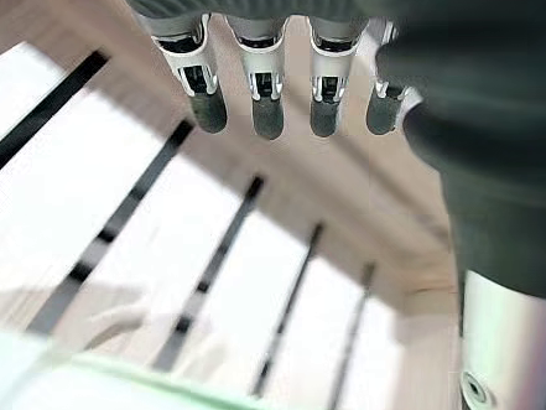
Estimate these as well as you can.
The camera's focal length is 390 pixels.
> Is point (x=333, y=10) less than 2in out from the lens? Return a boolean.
false
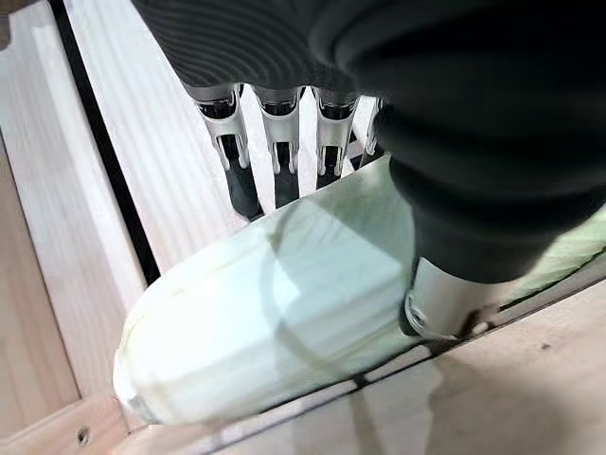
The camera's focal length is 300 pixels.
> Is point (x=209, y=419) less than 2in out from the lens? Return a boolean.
false
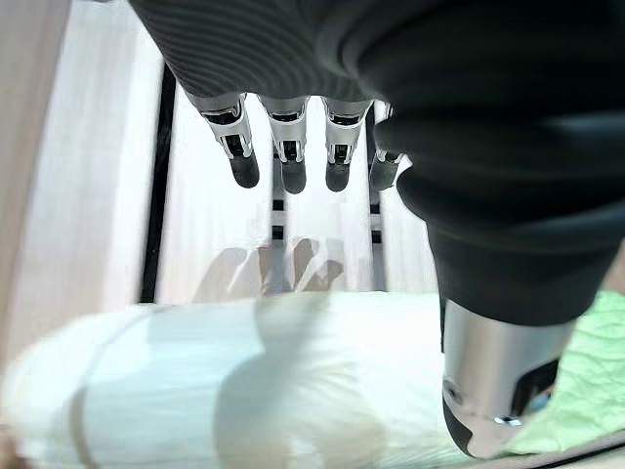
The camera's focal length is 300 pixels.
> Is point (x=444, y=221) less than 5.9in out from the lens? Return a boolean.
true
